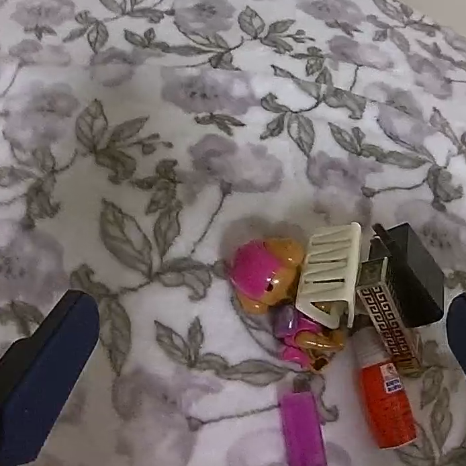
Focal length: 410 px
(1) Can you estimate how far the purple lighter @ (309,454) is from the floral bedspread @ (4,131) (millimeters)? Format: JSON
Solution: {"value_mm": 299}
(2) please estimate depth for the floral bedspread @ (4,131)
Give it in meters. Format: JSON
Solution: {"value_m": 0.265}
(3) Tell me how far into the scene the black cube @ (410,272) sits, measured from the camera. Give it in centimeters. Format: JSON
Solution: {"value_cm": 20.9}
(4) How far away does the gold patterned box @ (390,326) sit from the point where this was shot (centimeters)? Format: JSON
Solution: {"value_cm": 20.3}
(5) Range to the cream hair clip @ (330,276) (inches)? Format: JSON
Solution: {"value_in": 8.1}
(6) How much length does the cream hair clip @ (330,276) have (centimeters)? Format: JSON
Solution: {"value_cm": 5.6}
